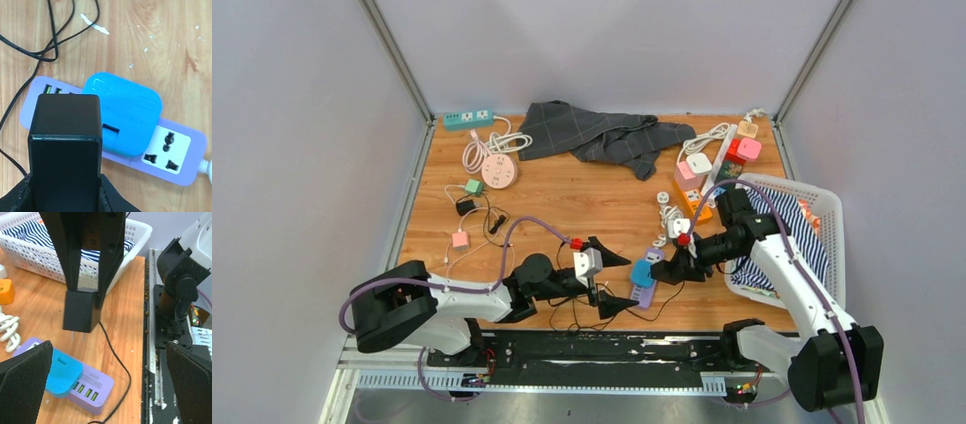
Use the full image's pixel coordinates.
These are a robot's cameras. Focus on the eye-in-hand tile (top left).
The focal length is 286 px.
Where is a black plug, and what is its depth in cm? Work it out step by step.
Pixel: (65, 172)
Endpoints: (30, 173), (100, 175)
Size in the image = sqrt((100 - 30)^2 + (175 - 173)^2) = 70 px
Actual size: about 2.9 cm
Distance = focal length * actual size / size in the image = 286 * 2.9 / 70 = 11.8 cm
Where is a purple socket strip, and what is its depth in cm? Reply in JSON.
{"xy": [174, 152], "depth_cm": 23.9}
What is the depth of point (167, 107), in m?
0.27
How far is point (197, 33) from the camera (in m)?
0.28
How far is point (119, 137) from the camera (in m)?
0.23
